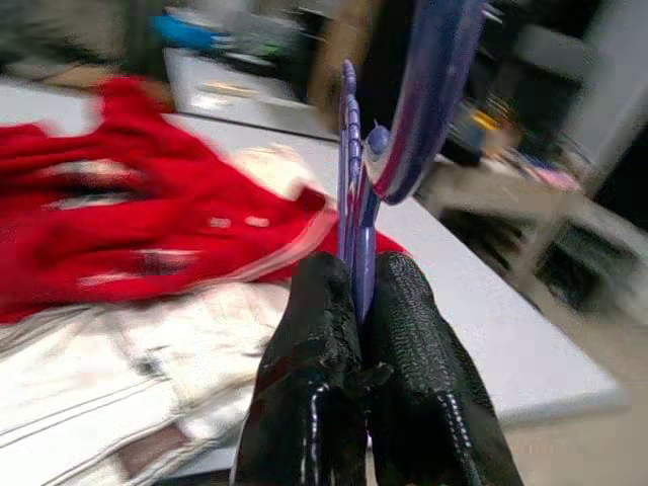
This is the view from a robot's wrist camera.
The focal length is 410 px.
Measured from the camera, the spot at pixel (89,137) is 398 mm away.
The spot at pixel (484,289) appears at a camera distance of 530 mm.
Comparing the spot at pixel (444,246) and the spot at pixel (189,274), the more distant object is the spot at pixel (444,246).
Of the spot at pixel (99,394) and the spot at pixel (157,124), the one in front from the camera's view is the spot at pixel (99,394).
Between the spot at pixel (189,274) and the spot at pixel (444,246), the distance is 413 mm.
The picture puts the spot at pixel (97,440) at a depth of 216 mm.
distance from the spot at pixel (97,440) to the spot at pixel (484,289) is roughly 456 mm
The straight-line distance between the spot at pixel (89,137) and the spot at pixel (157,124) is 76 mm.
